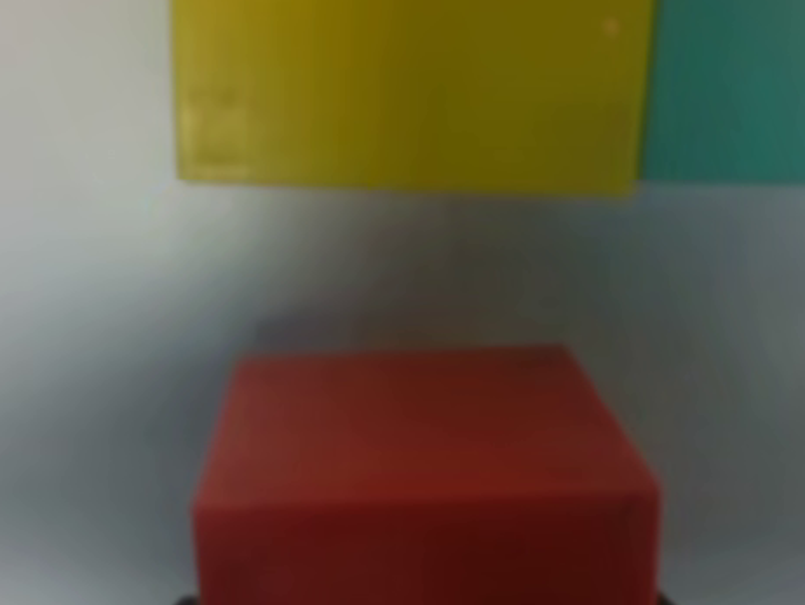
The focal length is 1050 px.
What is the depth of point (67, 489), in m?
0.141
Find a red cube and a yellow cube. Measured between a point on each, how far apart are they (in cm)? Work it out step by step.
Red cube: at (419, 532), depth ≈ 9.8 cm
Yellow cube: at (412, 68), depth ≈ 9.2 cm
Gap across the image ≈ 4.1 cm
Depth gap = 9.8 − 9.2 = 0.6 cm
Total distance = √(gap across the image² + depth gap²) = √(4.1² + 0.6²) = 4.1 cm
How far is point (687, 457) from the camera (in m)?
0.141
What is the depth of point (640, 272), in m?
0.135
